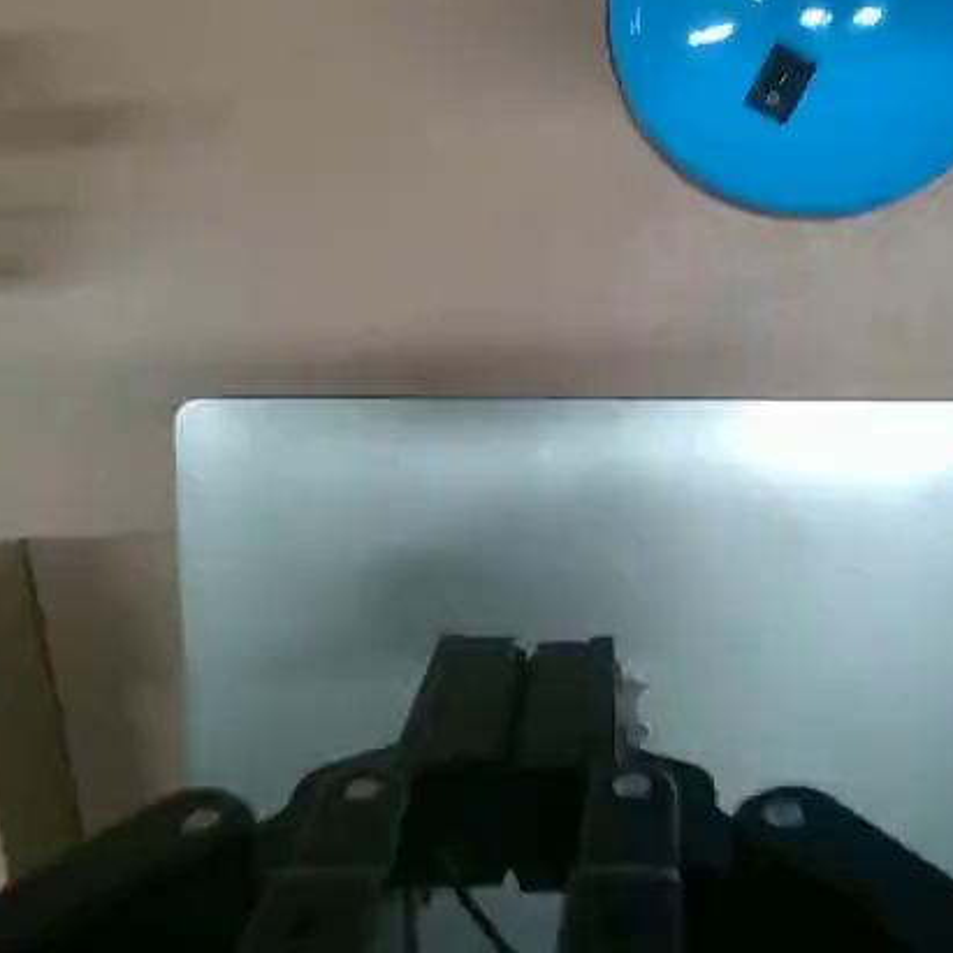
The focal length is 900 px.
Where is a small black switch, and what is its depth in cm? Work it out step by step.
Location: (784, 77)
Endpoints: (765, 112), (797, 53)
Apparent span = sqrt((797 - 765)^2 + (112 - 53)^2) = 67 px
True span ≈ 1.9 cm
Depth = focal length * true span / apparent span = 900 * 1.9 / 67 = 25.5 cm
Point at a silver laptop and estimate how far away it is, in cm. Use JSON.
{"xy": [819, 576], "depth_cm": 31.1}
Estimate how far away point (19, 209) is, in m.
0.325
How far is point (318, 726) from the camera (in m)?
0.326
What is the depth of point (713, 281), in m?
0.312
